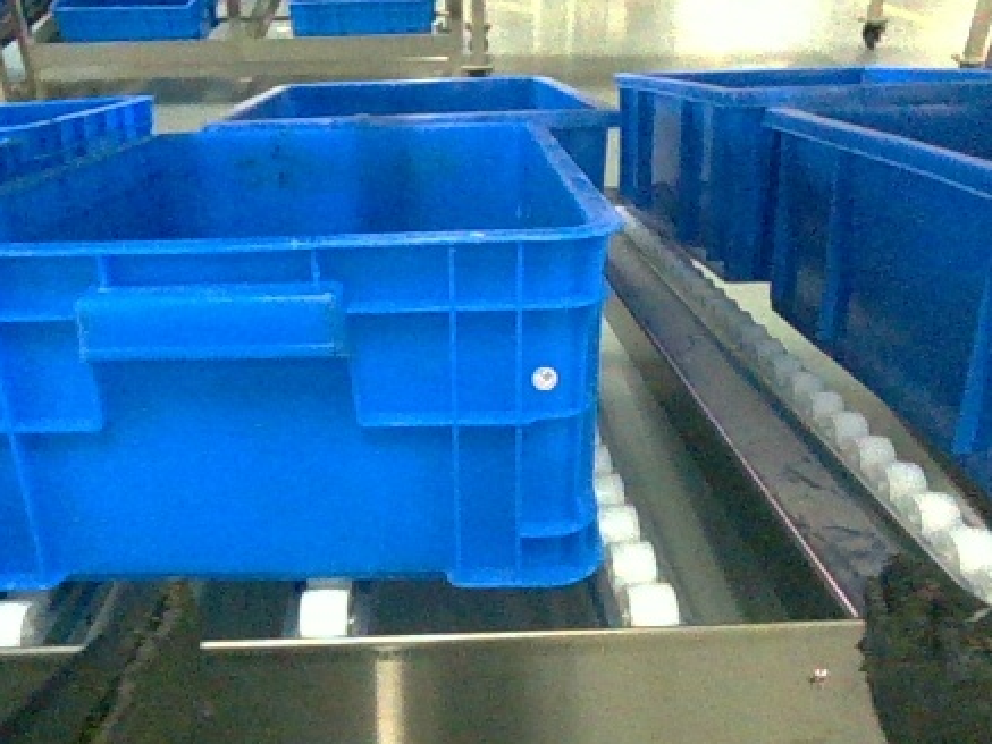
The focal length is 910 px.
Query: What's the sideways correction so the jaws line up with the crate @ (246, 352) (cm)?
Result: 8.4 cm to the left.
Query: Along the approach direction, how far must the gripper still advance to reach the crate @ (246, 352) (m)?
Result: 0.231 m.
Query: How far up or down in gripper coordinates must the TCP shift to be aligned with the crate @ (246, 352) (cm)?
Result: 8.8 cm down.
